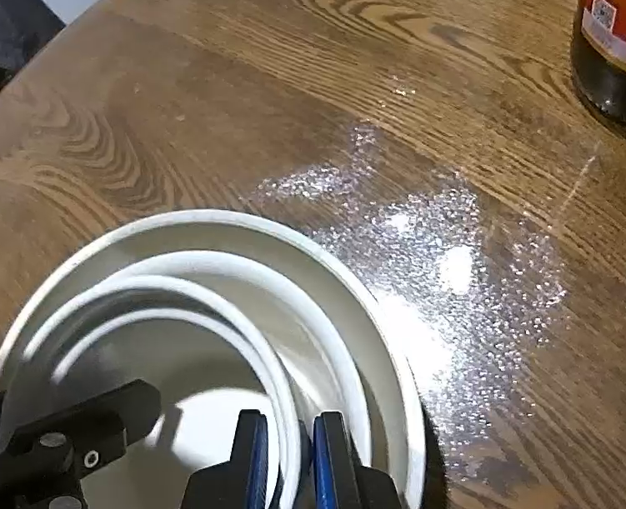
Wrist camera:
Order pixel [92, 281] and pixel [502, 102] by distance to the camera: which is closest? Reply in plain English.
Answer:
Of pixel [92, 281] and pixel [502, 102], the camera is closer to pixel [92, 281].
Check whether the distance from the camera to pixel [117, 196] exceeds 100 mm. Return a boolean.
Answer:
True
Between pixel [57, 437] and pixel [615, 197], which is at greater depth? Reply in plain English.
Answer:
Of pixel [57, 437] and pixel [615, 197], the camera is farther from pixel [615, 197].
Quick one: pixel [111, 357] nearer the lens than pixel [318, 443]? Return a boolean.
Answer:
False
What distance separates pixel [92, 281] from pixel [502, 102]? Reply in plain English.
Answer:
The vector from pixel [92, 281] to pixel [502, 102] has a length of 187 mm.
